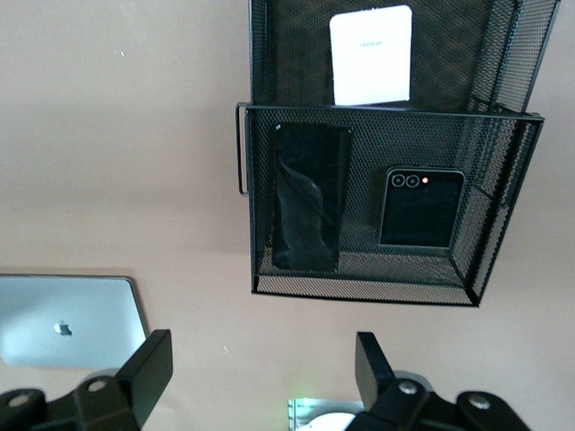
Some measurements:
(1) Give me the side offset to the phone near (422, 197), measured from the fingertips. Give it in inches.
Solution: Right 5.6 in
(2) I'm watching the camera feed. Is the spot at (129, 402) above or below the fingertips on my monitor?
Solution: Below
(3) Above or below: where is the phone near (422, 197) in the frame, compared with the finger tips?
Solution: Above
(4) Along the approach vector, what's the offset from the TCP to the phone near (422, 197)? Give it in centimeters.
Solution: Roughly 17.8 cm
